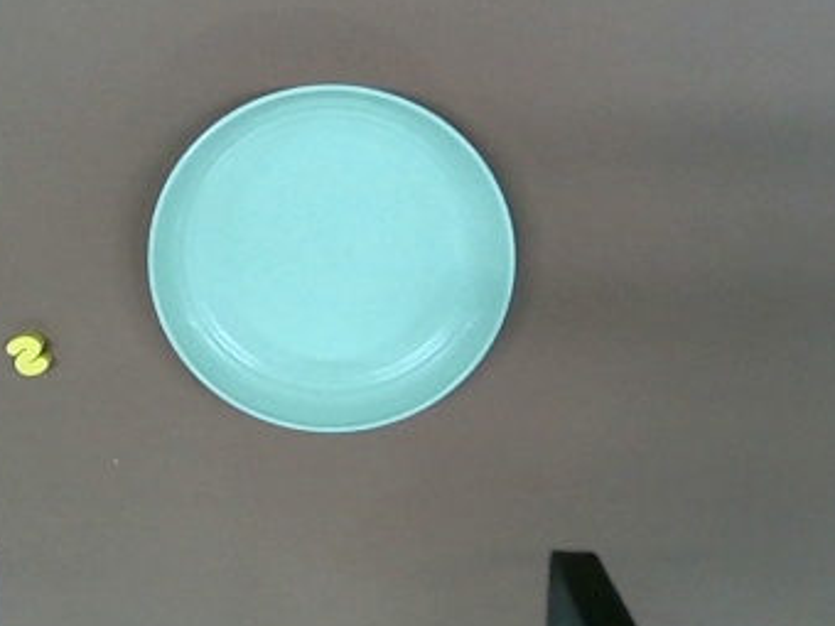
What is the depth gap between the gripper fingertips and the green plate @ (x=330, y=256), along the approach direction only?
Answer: Approx. 37.4 centimetres
